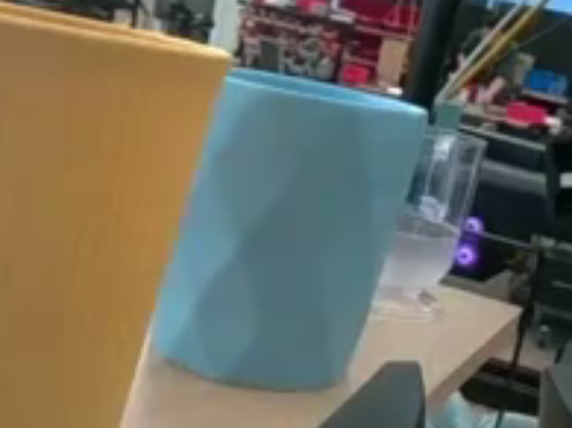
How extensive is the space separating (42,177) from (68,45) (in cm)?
2.5

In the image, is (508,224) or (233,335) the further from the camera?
(508,224)

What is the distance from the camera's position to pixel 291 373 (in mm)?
309

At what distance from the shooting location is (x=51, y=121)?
17.9cm

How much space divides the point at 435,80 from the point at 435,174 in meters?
0.756

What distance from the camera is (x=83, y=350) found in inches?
8.01

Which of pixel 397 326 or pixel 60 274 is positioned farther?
pixel 397 326

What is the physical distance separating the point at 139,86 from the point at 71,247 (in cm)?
3.4

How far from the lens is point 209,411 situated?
0.928ft

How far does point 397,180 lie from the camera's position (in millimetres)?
311

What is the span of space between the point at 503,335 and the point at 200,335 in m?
0.191

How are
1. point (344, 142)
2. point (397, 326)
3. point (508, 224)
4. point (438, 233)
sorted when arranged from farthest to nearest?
1. point (508, 224)
2. point (438, 233)
3. point (397, 326)
4. point (344, 142)

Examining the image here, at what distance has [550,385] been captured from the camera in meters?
0.096

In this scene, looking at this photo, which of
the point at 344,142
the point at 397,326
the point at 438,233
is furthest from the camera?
the point at 438,233

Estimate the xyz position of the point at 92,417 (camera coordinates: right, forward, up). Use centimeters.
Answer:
(-4.2, 21.3, -4.5)

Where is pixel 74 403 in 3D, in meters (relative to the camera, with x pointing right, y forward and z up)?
(-0.044, 0.207, -0.040)

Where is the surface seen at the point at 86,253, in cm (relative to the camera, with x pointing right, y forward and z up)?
(-3.9, 19.5, -0.8)

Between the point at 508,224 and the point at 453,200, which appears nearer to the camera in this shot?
the point at 453,200

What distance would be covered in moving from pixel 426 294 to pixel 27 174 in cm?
28.3

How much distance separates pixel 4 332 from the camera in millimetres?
193

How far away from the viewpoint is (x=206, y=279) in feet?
0.993

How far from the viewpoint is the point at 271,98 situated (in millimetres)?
281

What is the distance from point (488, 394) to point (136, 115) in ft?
2.073
